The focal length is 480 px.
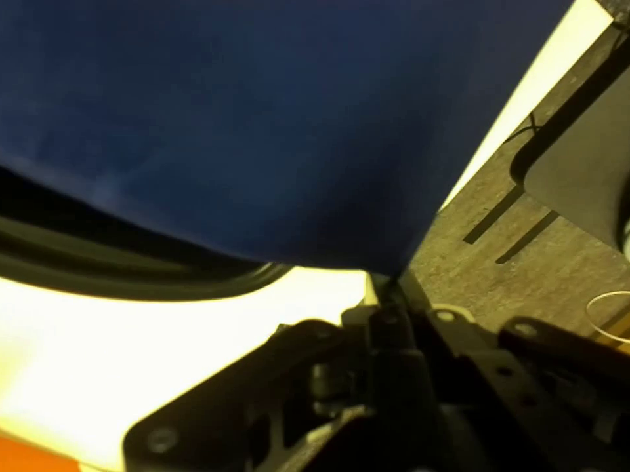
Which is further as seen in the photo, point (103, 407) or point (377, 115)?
point (103, 407)

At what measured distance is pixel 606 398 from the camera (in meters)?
0.105

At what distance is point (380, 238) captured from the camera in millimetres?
166

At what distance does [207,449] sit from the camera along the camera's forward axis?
0.086m

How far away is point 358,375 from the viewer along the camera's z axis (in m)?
0.125

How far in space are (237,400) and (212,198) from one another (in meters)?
0.081

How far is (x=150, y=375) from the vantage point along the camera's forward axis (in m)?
0.248

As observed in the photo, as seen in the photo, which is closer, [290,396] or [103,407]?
[290,396]

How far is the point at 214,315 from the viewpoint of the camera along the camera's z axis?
0.231m

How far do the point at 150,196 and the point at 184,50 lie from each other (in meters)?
0.049

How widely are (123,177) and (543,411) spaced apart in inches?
5.09

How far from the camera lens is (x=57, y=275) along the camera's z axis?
0.162 meters

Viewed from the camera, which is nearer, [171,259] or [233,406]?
[233,406]

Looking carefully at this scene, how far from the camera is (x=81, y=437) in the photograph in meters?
0.266

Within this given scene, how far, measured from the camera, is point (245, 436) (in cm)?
8.9

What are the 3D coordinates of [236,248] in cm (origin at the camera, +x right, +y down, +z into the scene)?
(-2.8, 0.4, 17.0)

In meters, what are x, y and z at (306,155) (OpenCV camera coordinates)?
(-0.003, -0.026, 0.156)

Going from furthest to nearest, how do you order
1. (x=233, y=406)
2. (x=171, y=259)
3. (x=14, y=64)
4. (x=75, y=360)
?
(x=75, y=360)
(x=171, y=259)
(x=14, y=64)
(x=233, y=406)

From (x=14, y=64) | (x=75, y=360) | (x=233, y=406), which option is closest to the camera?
(x=233, y=406)

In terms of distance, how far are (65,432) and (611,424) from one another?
0.262 m

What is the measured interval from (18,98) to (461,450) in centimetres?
13.9

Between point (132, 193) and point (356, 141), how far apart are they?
0.074m

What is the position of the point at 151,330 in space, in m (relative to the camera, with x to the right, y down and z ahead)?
(-0.078, 0.045, 0.226)
